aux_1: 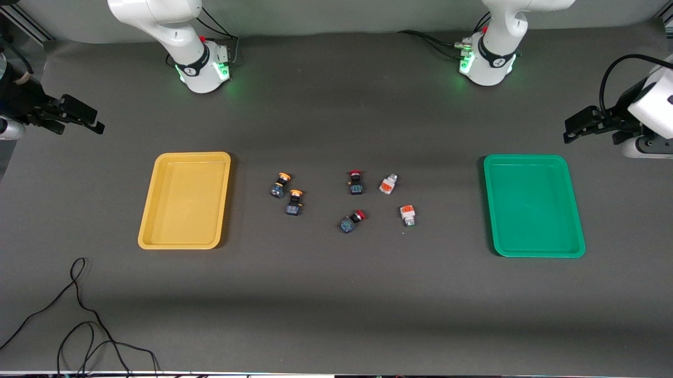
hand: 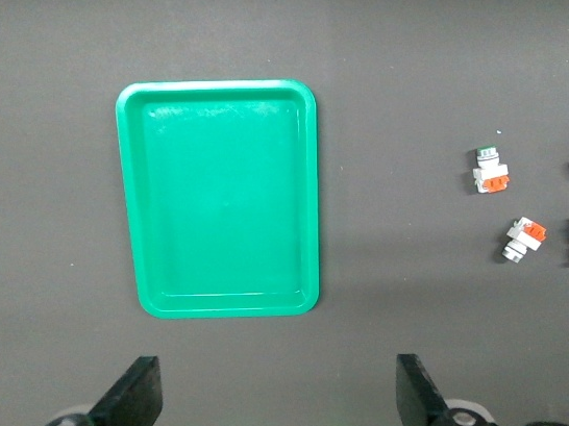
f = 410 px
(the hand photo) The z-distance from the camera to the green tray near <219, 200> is 59.2 cm.
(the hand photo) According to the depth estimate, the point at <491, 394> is 64.0 cm from the camera.
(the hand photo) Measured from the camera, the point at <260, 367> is 64.2 cm away.
